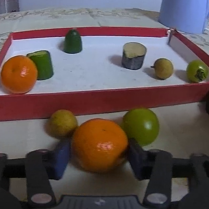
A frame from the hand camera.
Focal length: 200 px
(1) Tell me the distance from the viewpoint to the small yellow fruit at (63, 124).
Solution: Maybe 17cm.
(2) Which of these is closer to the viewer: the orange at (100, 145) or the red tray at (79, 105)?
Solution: The orange is closer.
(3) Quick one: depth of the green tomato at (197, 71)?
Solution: That's 26cm.
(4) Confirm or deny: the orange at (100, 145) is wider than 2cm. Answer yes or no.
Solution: Yes
